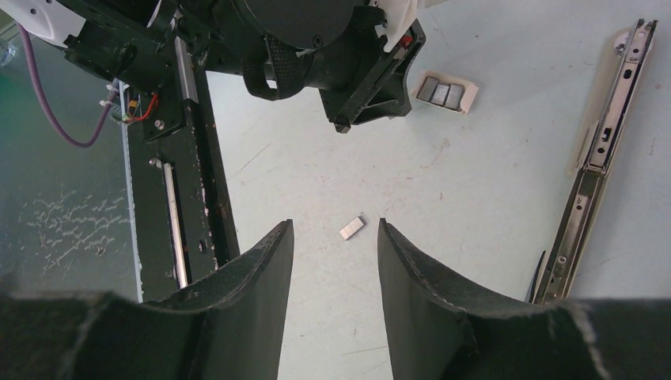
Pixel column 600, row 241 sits 29.4 centimetres from the camera.
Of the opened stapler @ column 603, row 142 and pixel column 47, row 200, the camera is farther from pixel column 47, row 200.
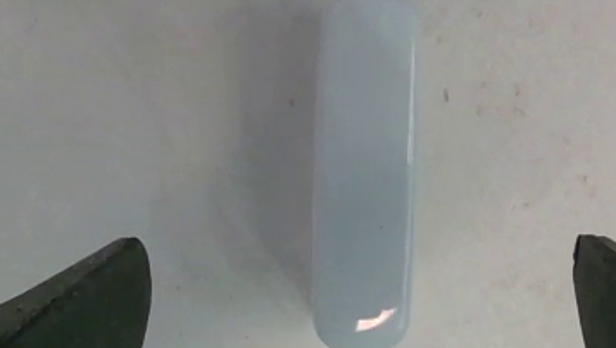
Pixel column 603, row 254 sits 12.9 centimetres from the camera.
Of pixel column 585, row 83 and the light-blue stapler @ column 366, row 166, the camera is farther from pixel column 585, row 83.
